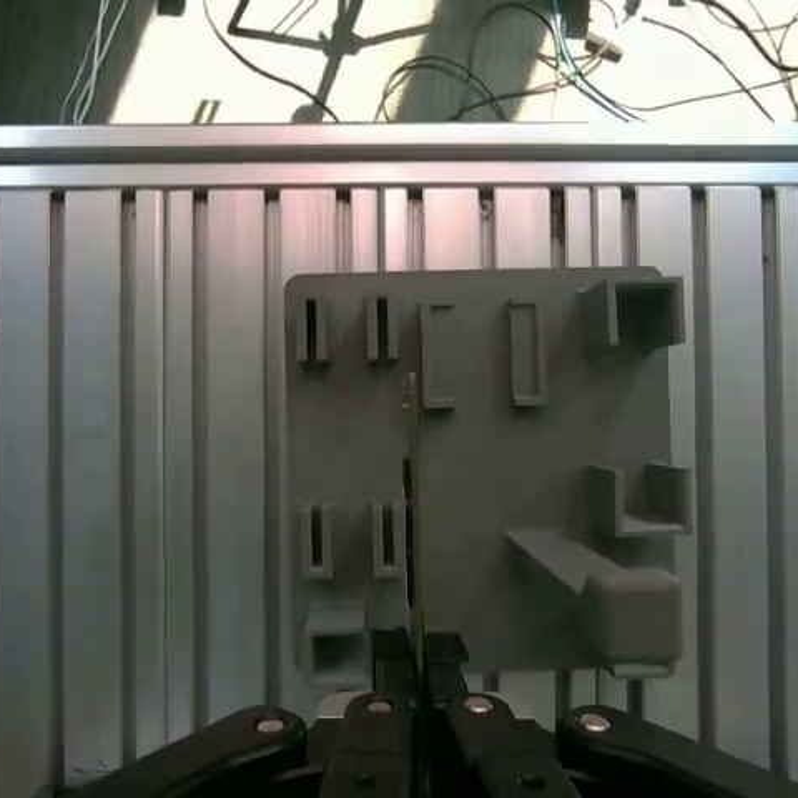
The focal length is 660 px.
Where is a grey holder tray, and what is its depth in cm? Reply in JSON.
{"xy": [542, 451], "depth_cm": 35.2}
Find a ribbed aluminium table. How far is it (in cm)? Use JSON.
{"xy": [95, 501], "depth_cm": 35.7}
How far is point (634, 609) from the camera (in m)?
0.214
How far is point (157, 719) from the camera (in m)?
0.354
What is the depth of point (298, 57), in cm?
121.8
